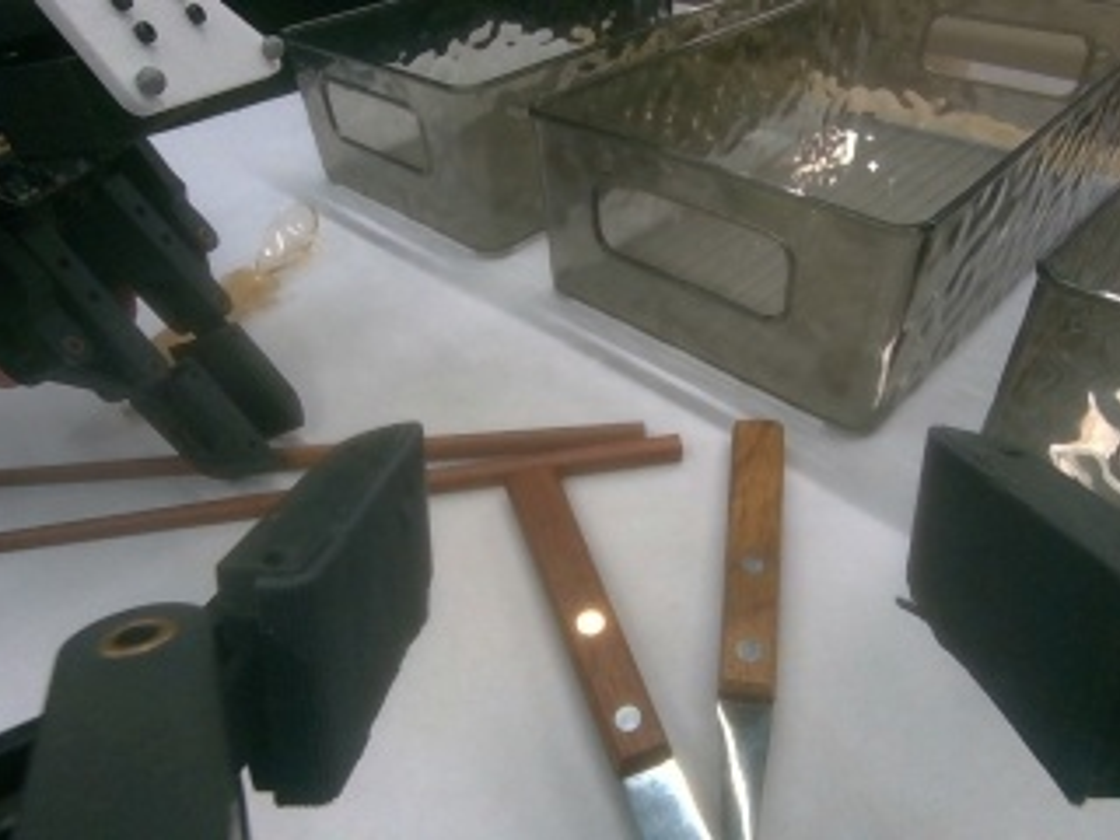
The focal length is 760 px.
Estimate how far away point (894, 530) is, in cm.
22.2
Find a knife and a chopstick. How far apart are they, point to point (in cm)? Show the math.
Knife: pixel (624, 719), depth ~ 17.1 cm
Chopstick: pixel (523, 442), depth ~ 25.1 cm
Difference across the image ~ 6.7 cm
Depth difference = 25.1 - 17.1 = 8.0 cm
Straight-line distance = sqrt(difference across the image**2 + depth difference**2) = sqrt(6.7**2 + 8.0**2) = 10.4 cm
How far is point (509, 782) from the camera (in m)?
0.172
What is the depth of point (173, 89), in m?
0.174
